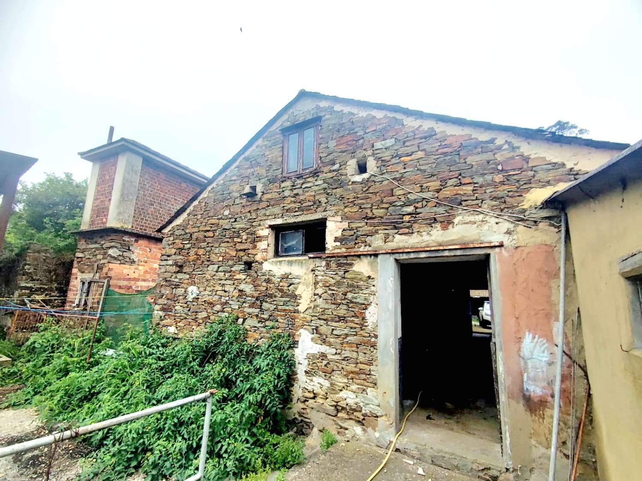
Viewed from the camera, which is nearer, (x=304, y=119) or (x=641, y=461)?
(x=641, y=461)

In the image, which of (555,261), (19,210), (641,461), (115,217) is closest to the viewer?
(641,461)

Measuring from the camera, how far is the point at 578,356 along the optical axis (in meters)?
3.21

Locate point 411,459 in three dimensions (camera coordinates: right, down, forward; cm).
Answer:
(125, 303, 377)

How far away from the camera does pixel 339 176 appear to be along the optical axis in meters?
5.30

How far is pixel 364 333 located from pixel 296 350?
138cm

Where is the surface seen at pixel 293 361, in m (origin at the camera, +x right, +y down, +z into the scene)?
(-0.50, 2.20, 4.98)

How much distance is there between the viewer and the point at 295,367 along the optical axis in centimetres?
496

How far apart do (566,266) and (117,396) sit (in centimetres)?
727

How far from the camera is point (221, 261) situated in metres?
6.37

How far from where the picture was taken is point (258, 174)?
6.41 metres

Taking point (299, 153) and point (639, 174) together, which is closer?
point (639, 174)

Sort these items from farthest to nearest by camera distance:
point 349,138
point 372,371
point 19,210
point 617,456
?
point 19,210 > point 349,138 > point 372,371 > point 617,456

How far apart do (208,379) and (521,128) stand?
21.5ft

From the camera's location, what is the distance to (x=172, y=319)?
6680 mm

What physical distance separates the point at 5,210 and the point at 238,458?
425 centimetres

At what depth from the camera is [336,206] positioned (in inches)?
203

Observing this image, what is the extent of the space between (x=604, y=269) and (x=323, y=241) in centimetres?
394

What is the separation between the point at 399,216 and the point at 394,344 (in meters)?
2.05

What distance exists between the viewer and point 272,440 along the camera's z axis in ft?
13.6

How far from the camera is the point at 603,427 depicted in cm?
281

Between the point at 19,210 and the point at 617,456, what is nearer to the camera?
the point at 617,456

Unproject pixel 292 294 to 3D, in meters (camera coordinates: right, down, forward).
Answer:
(-0.54, 1.05, 5.29)
